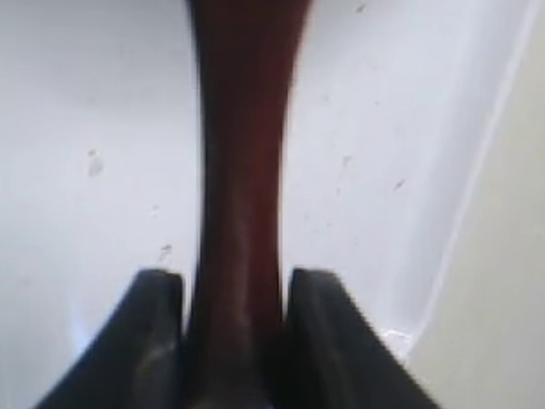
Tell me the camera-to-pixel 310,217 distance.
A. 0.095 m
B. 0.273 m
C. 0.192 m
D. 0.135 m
B
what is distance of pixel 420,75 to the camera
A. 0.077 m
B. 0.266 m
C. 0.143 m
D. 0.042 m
B
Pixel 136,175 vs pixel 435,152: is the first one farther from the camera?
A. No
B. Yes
A
